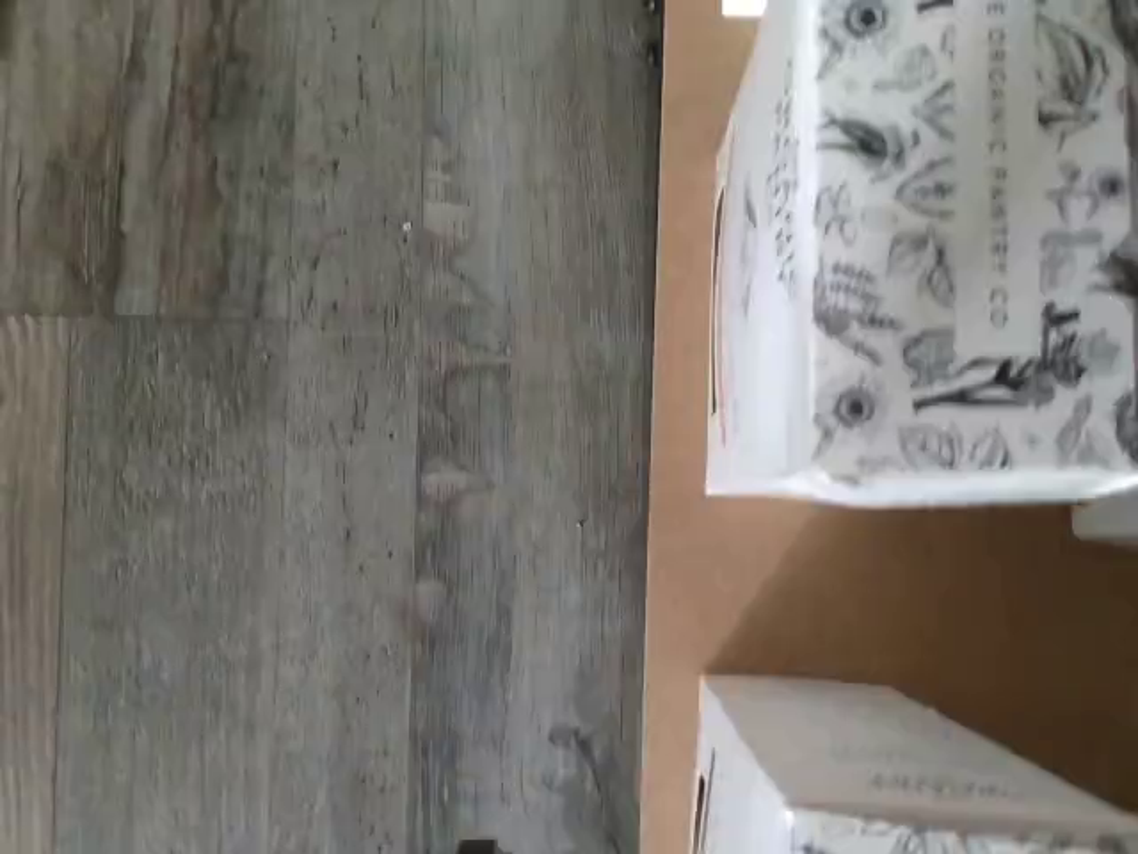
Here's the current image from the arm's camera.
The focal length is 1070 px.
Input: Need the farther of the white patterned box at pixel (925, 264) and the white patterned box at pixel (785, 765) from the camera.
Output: the white patterned box at pixel (785, 765)
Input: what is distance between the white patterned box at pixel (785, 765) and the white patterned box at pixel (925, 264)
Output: ~10.5 cm
